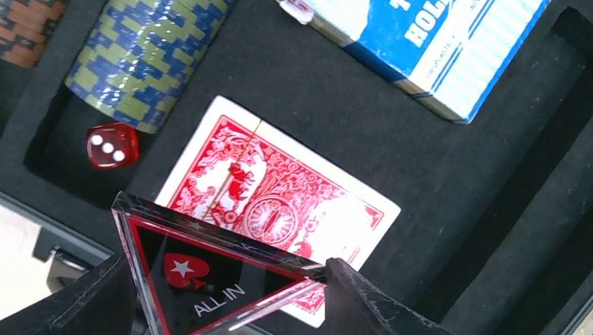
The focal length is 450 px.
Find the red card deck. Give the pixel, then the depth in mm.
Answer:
[276,202], 185 mm

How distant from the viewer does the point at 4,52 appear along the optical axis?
5.93 inches

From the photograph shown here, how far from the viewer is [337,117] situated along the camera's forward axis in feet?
0.62

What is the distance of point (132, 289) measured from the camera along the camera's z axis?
130 mm

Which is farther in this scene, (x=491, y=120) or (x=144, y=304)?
(x=491, y=120)

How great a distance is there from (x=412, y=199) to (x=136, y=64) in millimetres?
126

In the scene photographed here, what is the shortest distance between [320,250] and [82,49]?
12.3cm

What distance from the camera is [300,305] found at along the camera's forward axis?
19.7 centimetres

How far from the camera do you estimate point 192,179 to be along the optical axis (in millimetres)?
177

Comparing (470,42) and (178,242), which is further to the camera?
(470,42)

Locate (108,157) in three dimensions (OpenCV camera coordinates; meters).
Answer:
(-0.077, -0.004, 0.179)

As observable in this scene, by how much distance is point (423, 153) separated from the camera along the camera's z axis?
19.9 cm

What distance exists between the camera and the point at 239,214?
0.18 metres

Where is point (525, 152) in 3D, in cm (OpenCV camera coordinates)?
(11.2, -0.7, 23.3)

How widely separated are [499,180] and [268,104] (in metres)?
0.13

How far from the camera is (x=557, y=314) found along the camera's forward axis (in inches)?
9.22

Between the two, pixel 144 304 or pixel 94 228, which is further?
pixel 94 228

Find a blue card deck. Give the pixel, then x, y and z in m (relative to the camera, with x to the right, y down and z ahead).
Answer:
[422,3], at (0.047, -0.062, 0.178)

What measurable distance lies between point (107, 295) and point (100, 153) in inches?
3.47
